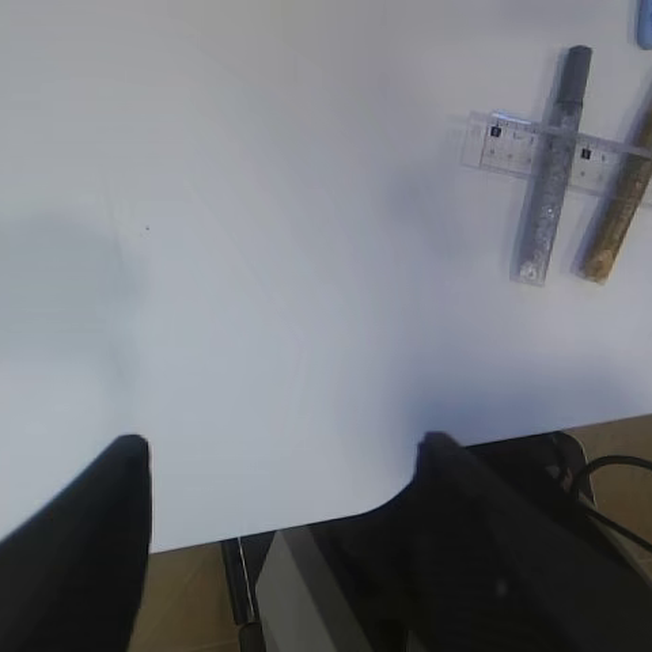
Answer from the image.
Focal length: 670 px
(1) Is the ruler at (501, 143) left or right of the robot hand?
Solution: Going by the photo, right.
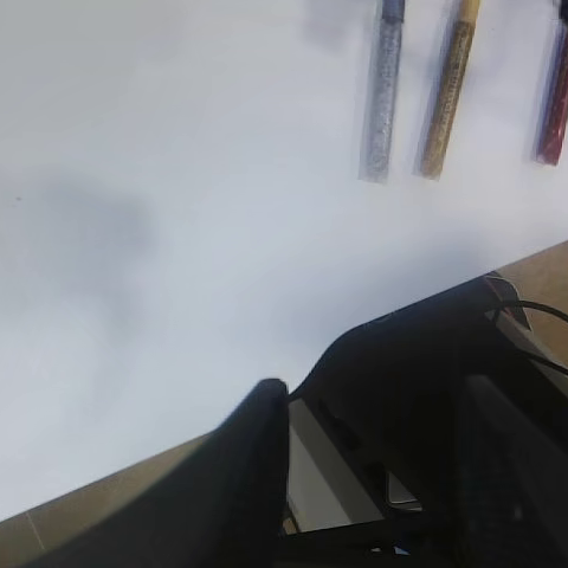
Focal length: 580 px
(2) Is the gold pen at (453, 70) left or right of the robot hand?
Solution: Going by the photo, right.
